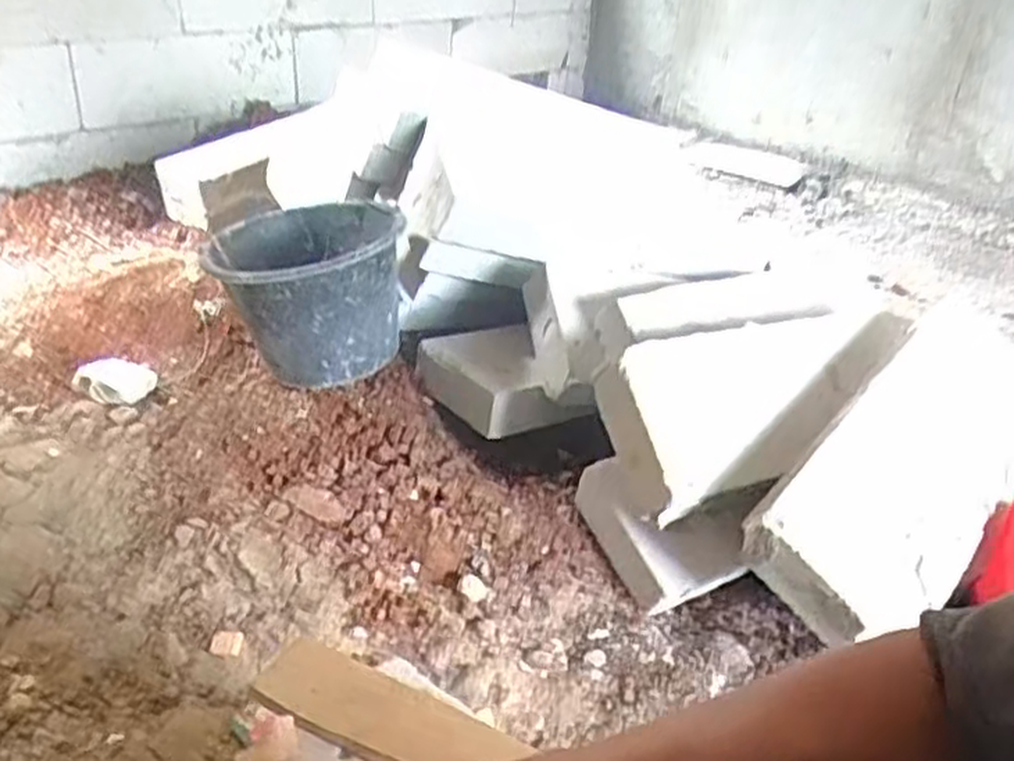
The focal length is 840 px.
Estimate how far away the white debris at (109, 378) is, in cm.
128.3
